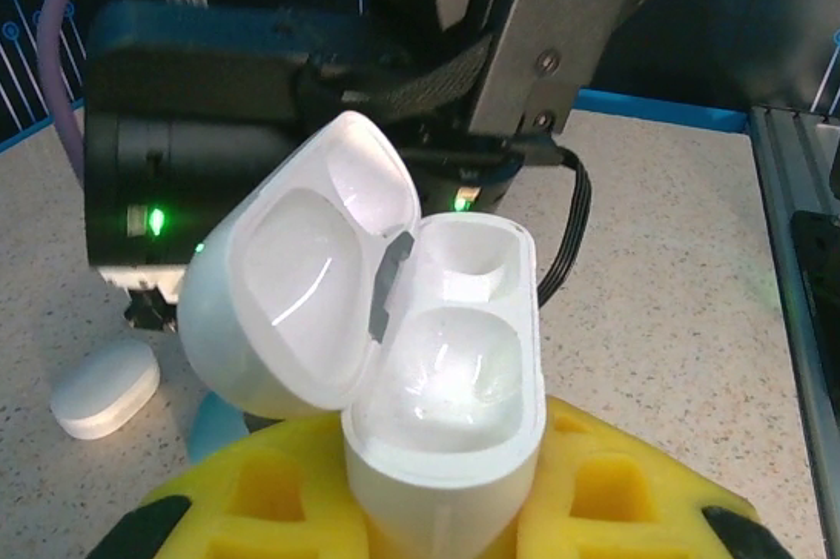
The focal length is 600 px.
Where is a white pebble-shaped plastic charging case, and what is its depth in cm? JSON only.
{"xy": [117, 380], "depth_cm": 33.5}
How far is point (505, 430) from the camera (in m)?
0.061
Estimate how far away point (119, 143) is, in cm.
13.8
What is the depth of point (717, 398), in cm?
35.7
